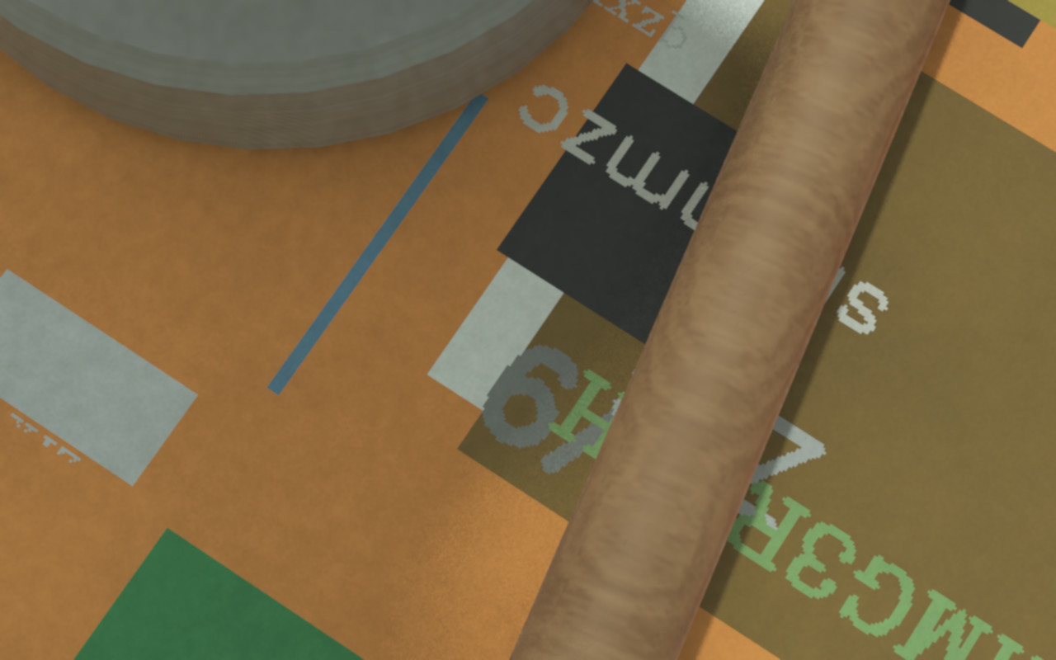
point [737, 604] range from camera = 0.41 metres
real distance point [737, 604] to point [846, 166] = 0.08 metres
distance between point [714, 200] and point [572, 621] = 0.08 metres
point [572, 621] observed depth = 0.39 metres
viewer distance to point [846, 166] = 0.41 metres
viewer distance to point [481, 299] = 0.42 metres
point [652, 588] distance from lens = 0.39 metres
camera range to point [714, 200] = 0.41 metres
